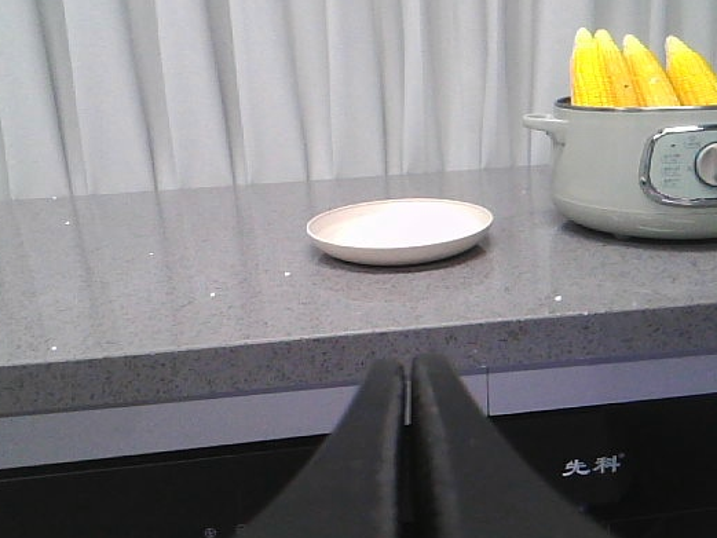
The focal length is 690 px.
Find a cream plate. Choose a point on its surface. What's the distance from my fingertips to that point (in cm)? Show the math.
Where the fingertips would meet: pixel (405, 403), depth ~ 12.0 cm
Cream plate: pixel (399, 231), depth ~ 75.9 cm
Ahead = object depth - fingertip depth = 75.9 - 12.0 = 63.9 cm
Right of the fingertips ~ -0.5 cm
Down from the fingertips ~ -3.0 cm
Straight-line distance = sqrt(ahead**2 + right**2 + down**2) = sqrt(63.9**2 + (-0.5)**2 + (-3.0)**2) = 64.0 cm
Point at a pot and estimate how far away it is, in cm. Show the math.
Position in the image: (672, 171)
Opposite edges: (672, 107), (680, 236)
Size in pixels = sqrt((680 - 672)**2 + (236 - 107)**2) = 129 px
Real size ~ 12.1 cm
Depth = focal length * real size / size in pixels = 690 * 12.1 / 129 = 64.7 cm
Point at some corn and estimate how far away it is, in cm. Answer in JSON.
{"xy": [697, 81], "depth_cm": 76.7}
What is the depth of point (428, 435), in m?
0.096
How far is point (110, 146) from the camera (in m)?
1.091
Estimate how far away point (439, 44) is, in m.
1.097
